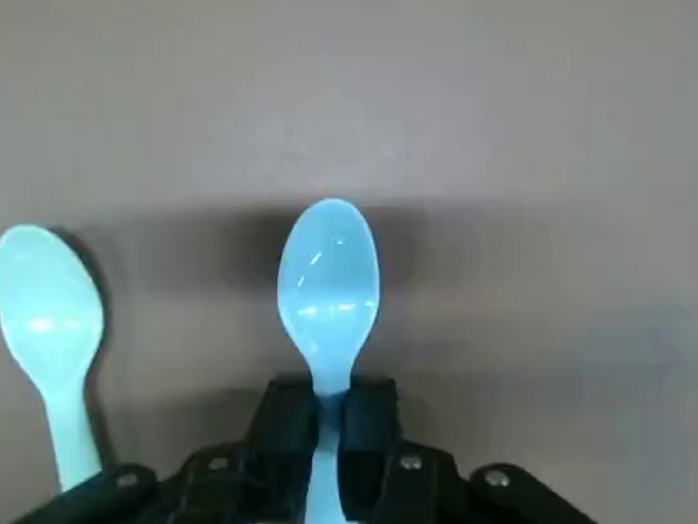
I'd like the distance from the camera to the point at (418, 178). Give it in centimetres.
16.5cm
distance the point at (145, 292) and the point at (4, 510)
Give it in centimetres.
9.2cm
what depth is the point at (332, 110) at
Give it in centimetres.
16.3cm
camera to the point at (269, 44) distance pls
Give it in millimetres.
160mm
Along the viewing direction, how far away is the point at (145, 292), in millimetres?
169mm
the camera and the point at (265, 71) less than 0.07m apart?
no
